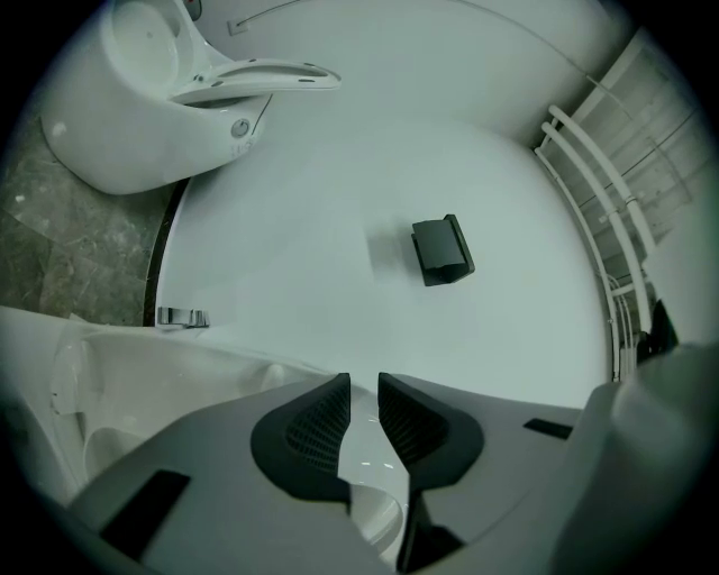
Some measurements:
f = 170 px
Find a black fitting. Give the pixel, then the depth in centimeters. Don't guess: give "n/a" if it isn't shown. 440,249, 39.0 centimeters
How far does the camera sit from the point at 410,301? 45.3 centimeters.
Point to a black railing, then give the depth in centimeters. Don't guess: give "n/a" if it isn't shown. n/a
